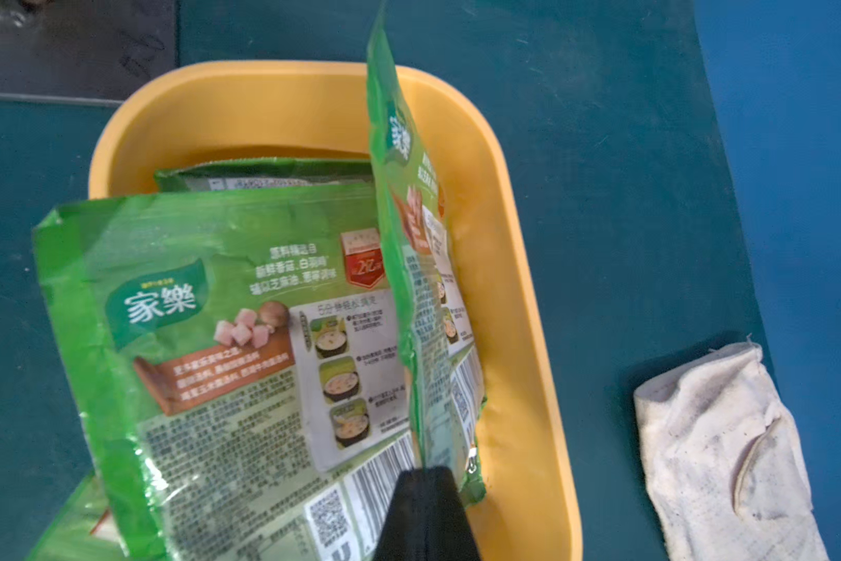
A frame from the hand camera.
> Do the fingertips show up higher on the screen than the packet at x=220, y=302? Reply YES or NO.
NO.
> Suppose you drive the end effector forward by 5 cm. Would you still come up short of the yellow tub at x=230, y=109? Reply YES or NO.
YES.
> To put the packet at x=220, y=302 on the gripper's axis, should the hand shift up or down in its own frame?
up
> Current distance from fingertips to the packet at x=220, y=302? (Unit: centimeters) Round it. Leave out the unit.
9
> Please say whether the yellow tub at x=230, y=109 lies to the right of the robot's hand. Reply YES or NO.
NO.
